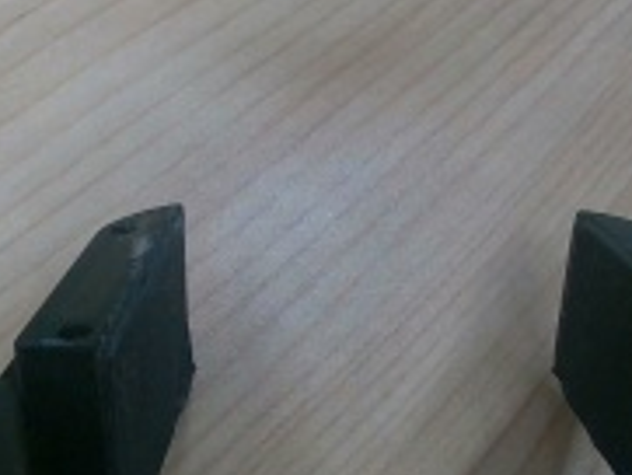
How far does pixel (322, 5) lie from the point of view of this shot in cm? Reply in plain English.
The depth of pixel (322, 5) is 14.5 centimeters.

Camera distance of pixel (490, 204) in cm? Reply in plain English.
The estimated depth of pixel (490, 204) from the camera is 12.5 centimeters.

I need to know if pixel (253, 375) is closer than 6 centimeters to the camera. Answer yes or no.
No

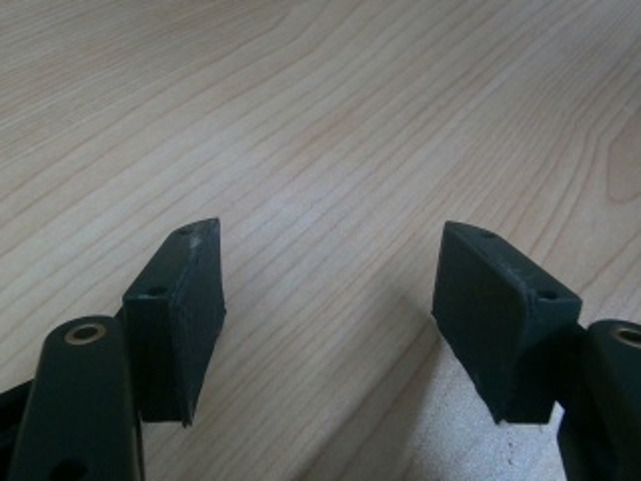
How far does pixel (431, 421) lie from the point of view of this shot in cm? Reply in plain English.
The depth of pixel (431, 421) is 9.9 centimeters.

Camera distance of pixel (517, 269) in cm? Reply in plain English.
The estimated depth of pixel (517, 269) from the camera is 7.6 centimeters.

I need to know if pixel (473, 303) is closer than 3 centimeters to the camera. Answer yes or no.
No

